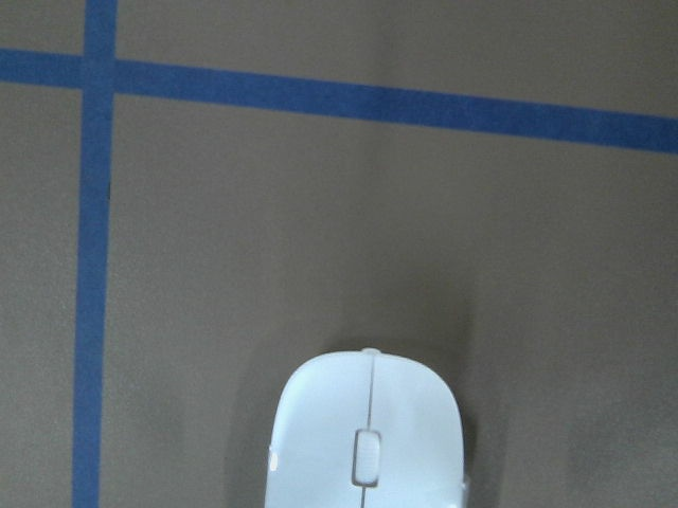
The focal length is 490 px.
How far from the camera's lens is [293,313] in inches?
6.46

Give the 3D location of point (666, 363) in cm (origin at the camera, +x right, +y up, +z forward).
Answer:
(10.6, -3.5, 15.8)

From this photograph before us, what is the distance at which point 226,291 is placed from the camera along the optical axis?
0.539 feet

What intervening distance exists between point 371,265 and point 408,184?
28mm

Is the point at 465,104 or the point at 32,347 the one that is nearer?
the point at 465,104

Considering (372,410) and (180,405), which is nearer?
(372,410)

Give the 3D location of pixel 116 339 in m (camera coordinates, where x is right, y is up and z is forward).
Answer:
(-0.077, -0.029, 0.170)

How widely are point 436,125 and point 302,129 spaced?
0.136 ft

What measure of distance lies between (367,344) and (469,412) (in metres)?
0.042

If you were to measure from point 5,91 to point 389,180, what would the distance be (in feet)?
0.417

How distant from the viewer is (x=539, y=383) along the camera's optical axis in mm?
162

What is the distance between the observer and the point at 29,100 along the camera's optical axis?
15.8 centimetres

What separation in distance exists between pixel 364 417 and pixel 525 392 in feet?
0.182

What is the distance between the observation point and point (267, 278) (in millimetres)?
163

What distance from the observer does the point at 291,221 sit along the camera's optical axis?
159 millimetres

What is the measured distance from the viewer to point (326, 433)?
15.3 centimetres

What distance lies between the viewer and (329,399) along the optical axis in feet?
0.500

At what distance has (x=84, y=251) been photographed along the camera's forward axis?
16.5 cm

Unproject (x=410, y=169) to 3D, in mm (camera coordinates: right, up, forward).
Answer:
(22, 27, 153)

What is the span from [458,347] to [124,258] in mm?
115

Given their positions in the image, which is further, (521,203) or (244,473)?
(244,473)
